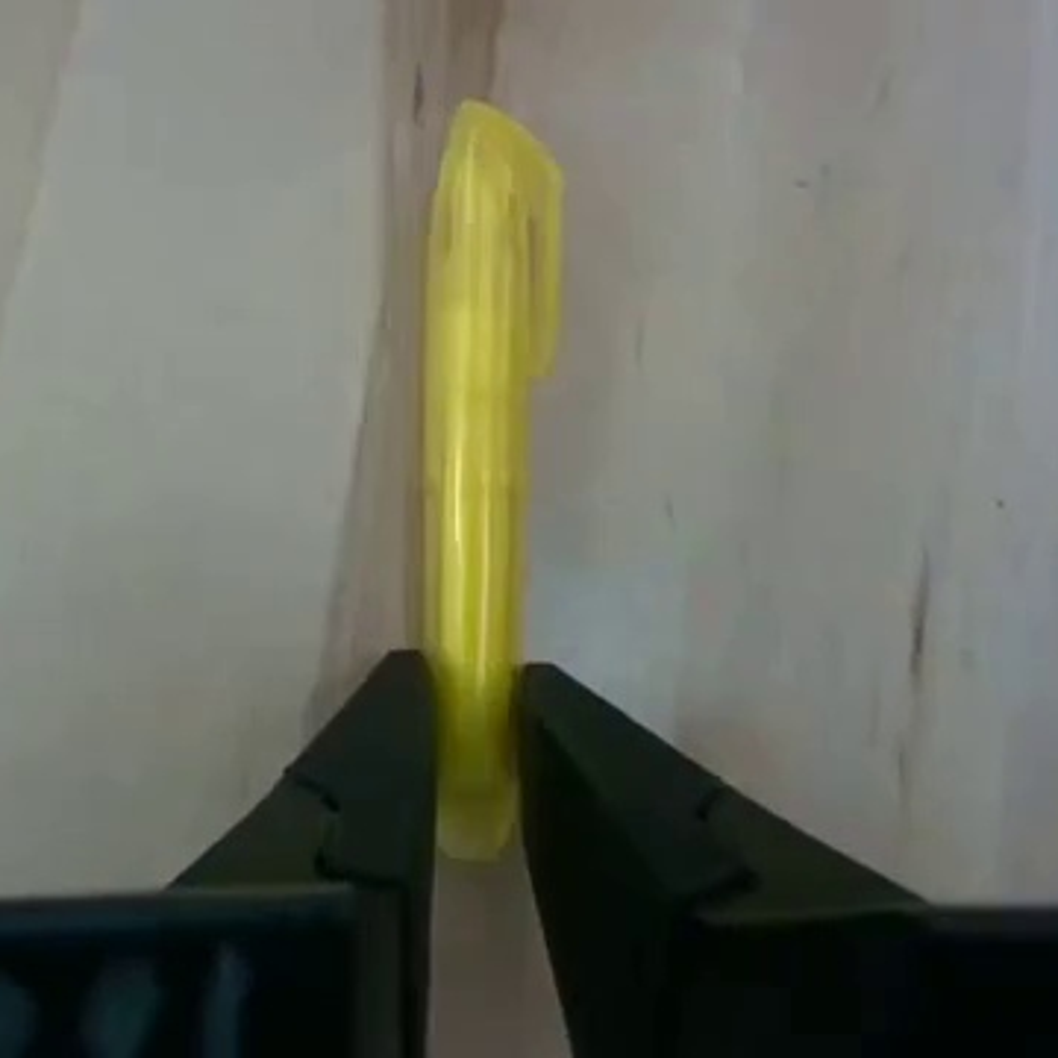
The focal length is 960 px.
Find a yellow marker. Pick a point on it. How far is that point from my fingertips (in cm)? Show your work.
Where the fingertips would meet: pixel (487, 704), depth: about 11.0 cm
Yellow marker: pixel (492, 295), depth: about 8.1 cm
Ahead = object depth - fingertip depth = 8.1 - 11.0 = -2.9 cm
Right of the fingertips: about -0.2 cm
Down from the fingertips: about -4.0 cm
Distance = sqrt(ahead^2 + right^2 + down^2) = sqrt((-2.9)^2 + (-0.2)^2 + (-4.0)^2) = 4.9 cm
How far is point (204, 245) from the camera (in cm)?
8.8
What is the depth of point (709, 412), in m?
0.09
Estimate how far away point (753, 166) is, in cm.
9.6
